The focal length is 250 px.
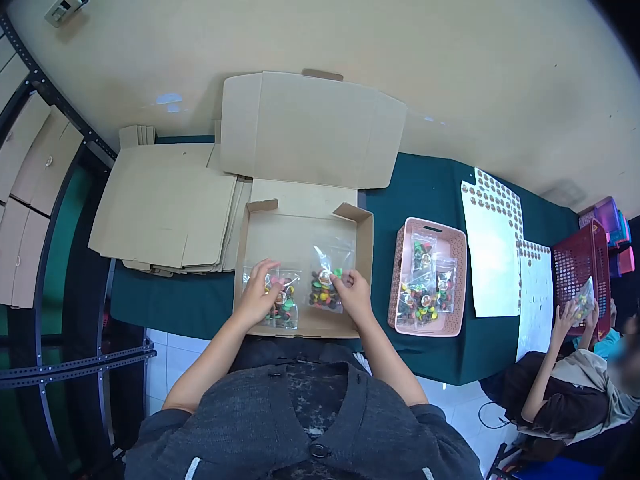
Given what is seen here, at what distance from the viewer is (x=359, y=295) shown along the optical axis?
1.587 ft

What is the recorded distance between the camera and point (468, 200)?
30.18 inches

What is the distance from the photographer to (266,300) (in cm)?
43.2

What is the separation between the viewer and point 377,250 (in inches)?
28.21

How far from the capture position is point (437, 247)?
2.365 ft

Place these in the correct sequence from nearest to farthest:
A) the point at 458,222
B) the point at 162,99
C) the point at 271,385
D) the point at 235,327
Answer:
the point at 271,385 → the point at 235,327 → the point at 162,99 → the point at 458,222

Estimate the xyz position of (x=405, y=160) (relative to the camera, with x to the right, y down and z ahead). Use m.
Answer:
(0.314, -0.290, 0.827)

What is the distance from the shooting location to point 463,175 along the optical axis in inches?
31.70

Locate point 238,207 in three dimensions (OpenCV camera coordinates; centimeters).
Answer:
(-22.3, -8.9, 64.7)

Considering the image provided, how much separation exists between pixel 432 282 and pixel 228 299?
1.906ft

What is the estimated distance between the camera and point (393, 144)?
63.7 centimetres

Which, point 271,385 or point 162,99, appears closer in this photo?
point 271,385

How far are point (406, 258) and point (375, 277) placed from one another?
4.26 inches

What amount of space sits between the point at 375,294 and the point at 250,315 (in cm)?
40.9

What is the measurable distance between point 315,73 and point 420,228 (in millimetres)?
526

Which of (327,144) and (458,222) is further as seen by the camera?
(458,222)

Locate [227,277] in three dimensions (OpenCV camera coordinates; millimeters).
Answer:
(-248, 101, 621)

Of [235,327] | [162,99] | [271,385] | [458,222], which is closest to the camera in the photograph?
[271,385]

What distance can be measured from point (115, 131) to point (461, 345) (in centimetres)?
137.3

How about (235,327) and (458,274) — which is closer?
(235,327)

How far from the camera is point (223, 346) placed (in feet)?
1.216

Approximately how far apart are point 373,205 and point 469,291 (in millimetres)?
409

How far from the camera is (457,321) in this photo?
618 millimetres
